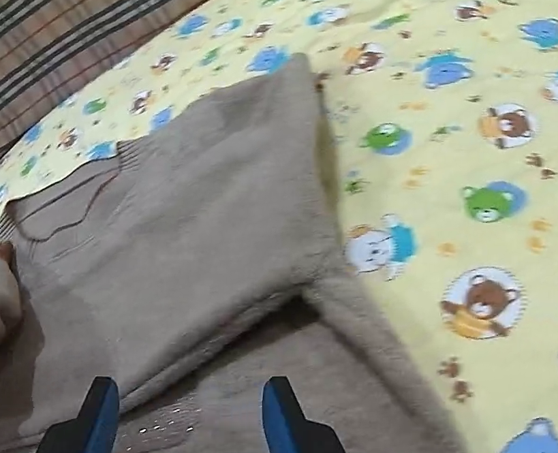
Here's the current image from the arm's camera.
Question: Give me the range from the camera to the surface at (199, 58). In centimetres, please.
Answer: 38.8 centimetres

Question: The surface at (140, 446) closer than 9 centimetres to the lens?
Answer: nope

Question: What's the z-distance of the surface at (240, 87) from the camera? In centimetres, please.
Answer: 29.1 centimetres

